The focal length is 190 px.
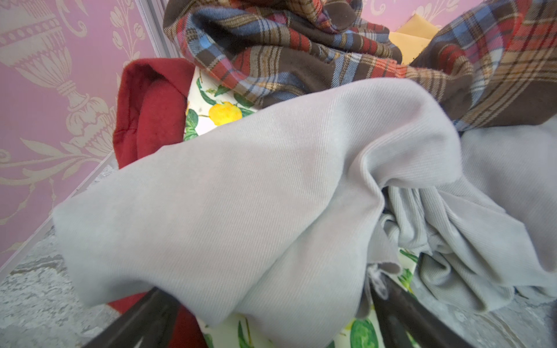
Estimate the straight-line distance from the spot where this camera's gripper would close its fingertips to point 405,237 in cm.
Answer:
8.6

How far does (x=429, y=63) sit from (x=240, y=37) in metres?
0.16

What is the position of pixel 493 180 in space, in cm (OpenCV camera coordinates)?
(14.4, 0.6, 12.9)

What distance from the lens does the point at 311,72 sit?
146 millimetres

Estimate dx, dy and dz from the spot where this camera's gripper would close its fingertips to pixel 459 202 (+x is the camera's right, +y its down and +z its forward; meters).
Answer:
(0.113, -0.033, 0.026)

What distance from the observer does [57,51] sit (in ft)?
0.75

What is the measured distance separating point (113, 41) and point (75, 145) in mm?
157

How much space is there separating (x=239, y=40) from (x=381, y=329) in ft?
0.60

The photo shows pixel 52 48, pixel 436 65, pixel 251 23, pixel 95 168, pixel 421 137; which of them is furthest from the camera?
pixel 95 168

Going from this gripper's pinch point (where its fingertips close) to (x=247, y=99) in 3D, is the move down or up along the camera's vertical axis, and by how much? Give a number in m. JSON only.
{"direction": "up", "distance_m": 0.097}

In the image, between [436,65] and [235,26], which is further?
[436,65]

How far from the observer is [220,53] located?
127 millimetres

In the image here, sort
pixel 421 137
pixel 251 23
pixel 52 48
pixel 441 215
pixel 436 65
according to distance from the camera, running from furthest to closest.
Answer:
pixel 52 48 > pixel 436 65 > pixel 251 23 > pixel 441 215 > pixel 421 137

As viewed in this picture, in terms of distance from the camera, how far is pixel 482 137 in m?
0.14

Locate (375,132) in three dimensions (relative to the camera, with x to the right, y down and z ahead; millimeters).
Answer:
(44, -16, 87)

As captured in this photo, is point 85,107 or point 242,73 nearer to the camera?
point 242,73

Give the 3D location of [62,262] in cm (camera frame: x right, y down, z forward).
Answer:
(-17.0, 6.8, 15.5)

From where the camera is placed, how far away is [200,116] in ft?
0.45

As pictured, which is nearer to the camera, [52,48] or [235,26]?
[235,26]

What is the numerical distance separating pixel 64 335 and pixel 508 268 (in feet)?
0.87

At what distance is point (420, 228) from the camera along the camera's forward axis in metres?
0.12

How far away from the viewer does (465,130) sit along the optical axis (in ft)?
0.48

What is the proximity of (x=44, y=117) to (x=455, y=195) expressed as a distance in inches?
15.79

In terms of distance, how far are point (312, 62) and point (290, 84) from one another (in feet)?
0.09

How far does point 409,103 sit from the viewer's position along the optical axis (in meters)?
0.08

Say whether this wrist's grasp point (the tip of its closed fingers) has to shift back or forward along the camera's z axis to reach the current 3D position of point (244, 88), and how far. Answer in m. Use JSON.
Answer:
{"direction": "forward", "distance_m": 0.037}

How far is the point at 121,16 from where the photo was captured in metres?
0.30
